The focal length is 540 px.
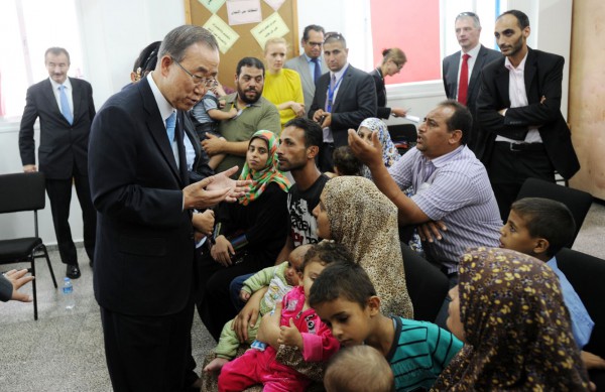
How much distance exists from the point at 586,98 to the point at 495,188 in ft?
7.67

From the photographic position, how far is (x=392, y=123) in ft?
18.8

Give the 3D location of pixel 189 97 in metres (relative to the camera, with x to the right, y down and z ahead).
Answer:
(-0.37, -0.32, 1.75)

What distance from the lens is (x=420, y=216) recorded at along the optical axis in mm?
2355

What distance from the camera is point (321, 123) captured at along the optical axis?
4312 mm

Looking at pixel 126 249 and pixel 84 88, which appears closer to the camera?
pixel 126 249

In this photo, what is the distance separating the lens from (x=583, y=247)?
431cm

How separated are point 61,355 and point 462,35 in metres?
3.92

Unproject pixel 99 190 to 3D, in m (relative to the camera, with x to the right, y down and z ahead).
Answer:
(-0.62, -0.02, 1.66)

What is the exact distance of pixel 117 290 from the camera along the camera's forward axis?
1.77 metres

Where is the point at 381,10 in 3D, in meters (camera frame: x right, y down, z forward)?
(0.83, -1.95, 5.69)

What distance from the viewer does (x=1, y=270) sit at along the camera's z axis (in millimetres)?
4852

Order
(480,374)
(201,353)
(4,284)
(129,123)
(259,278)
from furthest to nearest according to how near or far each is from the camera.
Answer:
(201,353)
(259,278)
(4,284)
(129,123)
(480,374)

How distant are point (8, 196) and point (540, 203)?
3.81 m

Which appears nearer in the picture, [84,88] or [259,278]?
[259,278]

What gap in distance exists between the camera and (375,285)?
6.39 ft

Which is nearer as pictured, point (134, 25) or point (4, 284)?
point (4, 284)

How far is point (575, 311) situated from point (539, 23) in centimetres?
456

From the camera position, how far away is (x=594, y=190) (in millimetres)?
5336

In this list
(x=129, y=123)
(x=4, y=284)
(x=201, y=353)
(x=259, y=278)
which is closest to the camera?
(x=129, y=123)

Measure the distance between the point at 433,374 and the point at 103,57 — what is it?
4446 millimetres

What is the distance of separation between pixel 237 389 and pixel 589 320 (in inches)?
49.4

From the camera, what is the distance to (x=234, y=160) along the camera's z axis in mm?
3768
